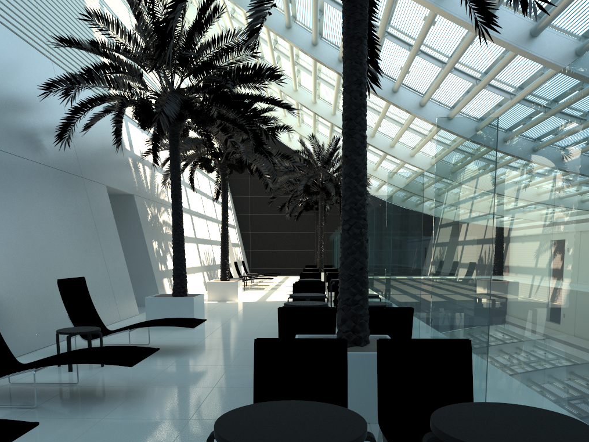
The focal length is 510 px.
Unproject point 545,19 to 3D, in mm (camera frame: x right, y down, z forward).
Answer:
(4545, -3570, 9968)

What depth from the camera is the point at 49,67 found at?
1153 cm

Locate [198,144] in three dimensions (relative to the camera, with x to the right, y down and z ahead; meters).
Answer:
(-3.00, -2.32, 16.46)

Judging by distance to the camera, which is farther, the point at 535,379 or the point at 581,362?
the point at 535,379

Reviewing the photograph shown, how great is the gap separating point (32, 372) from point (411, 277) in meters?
5.26

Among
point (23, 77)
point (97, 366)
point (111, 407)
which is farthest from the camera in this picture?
point (23, 77)

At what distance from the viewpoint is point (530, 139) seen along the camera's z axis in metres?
3.75

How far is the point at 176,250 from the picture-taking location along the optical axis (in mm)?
10744

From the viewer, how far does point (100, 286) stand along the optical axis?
1086 cm

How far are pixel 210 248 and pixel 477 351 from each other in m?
20.2

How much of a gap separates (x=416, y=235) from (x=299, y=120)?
70.4 ft

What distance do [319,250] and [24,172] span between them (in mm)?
15953

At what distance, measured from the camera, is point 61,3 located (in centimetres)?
1336

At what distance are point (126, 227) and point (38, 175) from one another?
5.21 m

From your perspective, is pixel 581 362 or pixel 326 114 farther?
pixel 326 114

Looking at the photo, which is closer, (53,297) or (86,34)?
(53,297)

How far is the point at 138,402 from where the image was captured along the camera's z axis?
4.96 m

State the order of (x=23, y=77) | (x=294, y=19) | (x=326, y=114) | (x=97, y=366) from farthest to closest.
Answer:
(x=326, y=114) → (x=294, y=19) → (x=23, y=77) → (x=97, y=366)

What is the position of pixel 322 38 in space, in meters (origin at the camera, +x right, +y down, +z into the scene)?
(0.89, -5.58, 17.09)

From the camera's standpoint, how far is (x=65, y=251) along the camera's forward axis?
9.79 meters

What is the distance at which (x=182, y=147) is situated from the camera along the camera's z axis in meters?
15.2

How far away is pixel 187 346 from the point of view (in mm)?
8147

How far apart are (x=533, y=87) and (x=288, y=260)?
79.6 ft
